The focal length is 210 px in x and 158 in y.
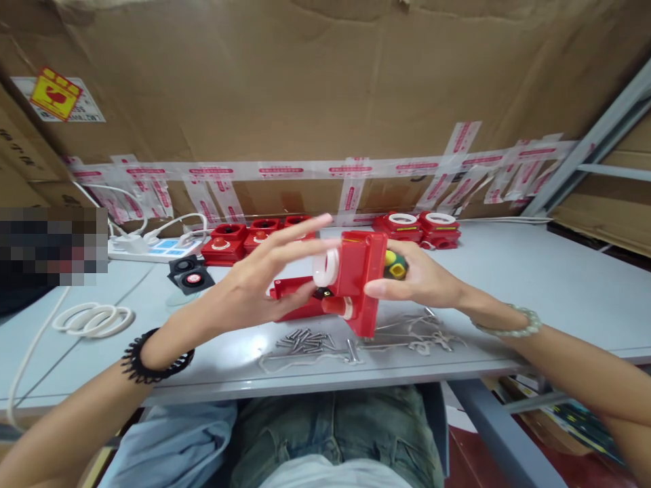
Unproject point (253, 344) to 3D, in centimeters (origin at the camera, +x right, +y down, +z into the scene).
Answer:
(-8.9, 16.4, 25.9)

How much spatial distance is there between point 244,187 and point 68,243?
14.51 inches

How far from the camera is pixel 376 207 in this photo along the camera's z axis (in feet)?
1.731

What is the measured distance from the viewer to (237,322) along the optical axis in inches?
6.46

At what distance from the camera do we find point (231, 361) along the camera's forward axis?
0.784ft

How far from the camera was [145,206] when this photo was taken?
0.448 m

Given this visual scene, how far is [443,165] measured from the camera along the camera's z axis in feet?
1.450

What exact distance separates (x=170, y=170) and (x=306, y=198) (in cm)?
27.5

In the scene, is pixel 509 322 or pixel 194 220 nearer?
pixel 509 322

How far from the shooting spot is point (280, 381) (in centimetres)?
22.3

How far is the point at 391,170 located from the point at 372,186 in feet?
0.167

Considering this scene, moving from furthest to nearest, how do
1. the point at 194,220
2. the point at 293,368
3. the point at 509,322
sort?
the point at 194,220
the point at 293,368
the point at 509,322

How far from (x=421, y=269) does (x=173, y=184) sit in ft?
1.597

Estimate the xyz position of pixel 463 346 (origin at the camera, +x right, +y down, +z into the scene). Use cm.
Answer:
(16.1, 15.9, 26.9)

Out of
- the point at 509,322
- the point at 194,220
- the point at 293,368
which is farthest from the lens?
the point at 194,220

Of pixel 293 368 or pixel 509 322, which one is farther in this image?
pixel 293 368

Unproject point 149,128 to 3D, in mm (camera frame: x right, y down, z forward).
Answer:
(-296, -257, 333)

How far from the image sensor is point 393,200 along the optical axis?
51.0cm

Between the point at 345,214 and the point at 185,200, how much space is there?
36.4 centimetres

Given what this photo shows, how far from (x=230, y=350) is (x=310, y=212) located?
0.376 meters

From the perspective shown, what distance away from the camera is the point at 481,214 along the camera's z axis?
62.1 centimetres

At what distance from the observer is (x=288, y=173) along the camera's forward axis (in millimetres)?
407
